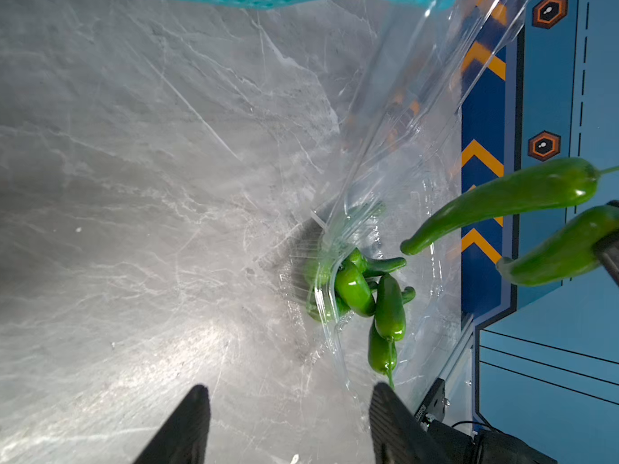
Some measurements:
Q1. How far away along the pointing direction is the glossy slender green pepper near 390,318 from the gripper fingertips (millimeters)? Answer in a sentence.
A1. The forward distance from the fingertips along the gripper's axis to the glossy slender green pepper near 390,318 is 116 millimeters.

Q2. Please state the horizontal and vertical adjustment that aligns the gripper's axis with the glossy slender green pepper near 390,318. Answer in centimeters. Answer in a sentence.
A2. The sideways and vertical offset from the gripper's axis to the glossy slender green pepper near 390,318 is 7.5 centimeters right and 7.5 centimeters down.

